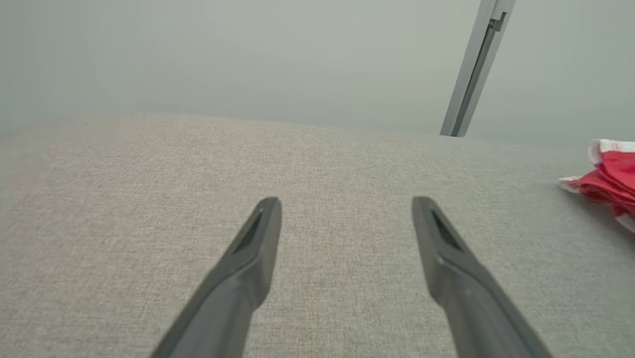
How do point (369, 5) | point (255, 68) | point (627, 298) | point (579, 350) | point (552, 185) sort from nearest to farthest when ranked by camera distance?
point (579, 350) < point (627, 298) < point (552, 185) < point (369, 5) < point (255, 68)

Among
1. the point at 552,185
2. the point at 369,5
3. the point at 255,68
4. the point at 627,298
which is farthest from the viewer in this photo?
the point at 255,68

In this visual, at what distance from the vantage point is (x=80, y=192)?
266 millimetres

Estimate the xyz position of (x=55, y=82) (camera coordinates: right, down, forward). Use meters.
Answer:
(-0.501, -0.184, 0.663)

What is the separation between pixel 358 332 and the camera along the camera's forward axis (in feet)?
0.582

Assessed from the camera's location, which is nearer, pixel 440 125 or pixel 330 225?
pixel 330 225

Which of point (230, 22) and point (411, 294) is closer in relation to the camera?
point (411, 294)

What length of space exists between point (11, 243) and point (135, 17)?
0.513 metres

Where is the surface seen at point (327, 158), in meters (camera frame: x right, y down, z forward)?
(0.010, -0.021, 0.332)

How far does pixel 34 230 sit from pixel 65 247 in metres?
0.033

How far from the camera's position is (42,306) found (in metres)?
0.184

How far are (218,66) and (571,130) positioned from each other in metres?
0.778

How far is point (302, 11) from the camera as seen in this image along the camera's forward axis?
58.5 cm

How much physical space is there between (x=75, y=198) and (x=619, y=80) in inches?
36.42

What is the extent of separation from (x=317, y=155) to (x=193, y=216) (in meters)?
0.133

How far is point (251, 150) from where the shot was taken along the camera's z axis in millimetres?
336

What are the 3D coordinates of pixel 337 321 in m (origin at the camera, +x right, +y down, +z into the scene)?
(0.011, 0.076, 0.183)

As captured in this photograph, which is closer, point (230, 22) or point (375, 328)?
point (375, 328)

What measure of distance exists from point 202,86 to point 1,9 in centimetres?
35.8

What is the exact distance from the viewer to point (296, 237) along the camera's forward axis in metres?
0.231

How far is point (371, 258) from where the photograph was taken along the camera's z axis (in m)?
0.219

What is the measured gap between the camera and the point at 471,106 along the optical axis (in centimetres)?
68.5

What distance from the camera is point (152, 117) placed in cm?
40.2
